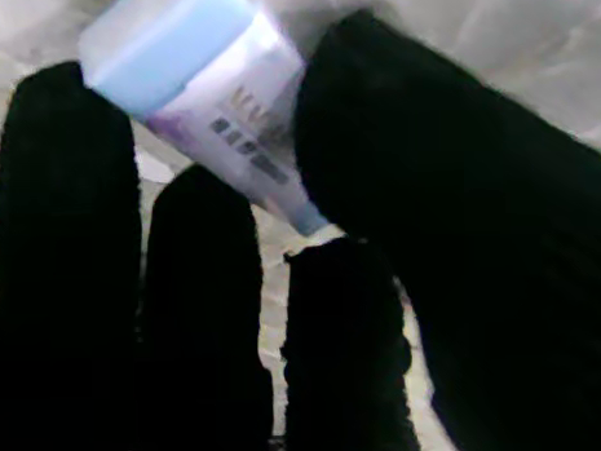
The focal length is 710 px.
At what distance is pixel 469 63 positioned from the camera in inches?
4.01

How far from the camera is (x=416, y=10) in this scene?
0.092 meters

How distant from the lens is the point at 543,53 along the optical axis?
10.0 cm

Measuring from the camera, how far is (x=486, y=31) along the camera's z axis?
9.6 centimetres

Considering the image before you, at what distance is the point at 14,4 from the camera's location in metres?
0.089

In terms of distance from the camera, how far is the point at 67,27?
0.305 ft

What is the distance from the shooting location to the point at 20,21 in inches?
3.60

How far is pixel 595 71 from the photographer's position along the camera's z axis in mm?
104
